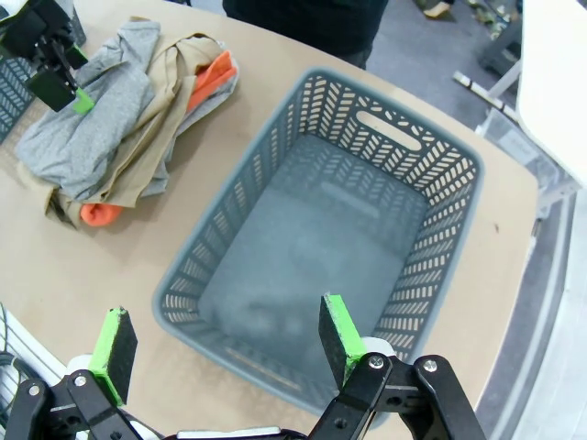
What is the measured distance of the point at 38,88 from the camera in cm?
24.0

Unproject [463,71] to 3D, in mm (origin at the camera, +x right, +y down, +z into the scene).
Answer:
(1034, -947, 1684)

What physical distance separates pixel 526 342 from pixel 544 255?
0.448 meters

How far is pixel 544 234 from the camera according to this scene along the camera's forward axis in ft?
4.497

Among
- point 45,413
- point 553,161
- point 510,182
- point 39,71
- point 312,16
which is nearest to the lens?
point 45,413

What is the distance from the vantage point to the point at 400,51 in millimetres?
1662

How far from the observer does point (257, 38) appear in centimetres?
49.2

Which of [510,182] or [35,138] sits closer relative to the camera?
[35,138]

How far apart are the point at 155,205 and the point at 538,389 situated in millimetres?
1708

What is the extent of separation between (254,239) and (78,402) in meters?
0.333

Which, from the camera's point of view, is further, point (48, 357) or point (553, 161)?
point (553, 161)

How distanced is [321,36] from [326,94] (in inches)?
12.64

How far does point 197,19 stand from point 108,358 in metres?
0.590

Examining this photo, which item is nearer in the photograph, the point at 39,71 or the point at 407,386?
the point at 407,386

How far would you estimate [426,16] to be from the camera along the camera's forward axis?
1800 mm

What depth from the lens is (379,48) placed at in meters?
1.651

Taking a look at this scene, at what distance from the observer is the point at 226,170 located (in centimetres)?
42.7

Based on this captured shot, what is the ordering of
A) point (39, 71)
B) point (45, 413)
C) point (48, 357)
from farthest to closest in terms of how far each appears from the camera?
point (48, 357)
point (39, 71)
point (45, 413)

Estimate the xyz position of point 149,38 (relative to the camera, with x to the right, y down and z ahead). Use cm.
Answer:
(-18.2, -24.1, 34.8)

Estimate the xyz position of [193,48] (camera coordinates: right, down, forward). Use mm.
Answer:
(-119, -216, 348)

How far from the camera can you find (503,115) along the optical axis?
145.3 cm

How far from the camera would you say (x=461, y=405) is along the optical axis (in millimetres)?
76

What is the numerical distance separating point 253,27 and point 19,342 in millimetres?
616
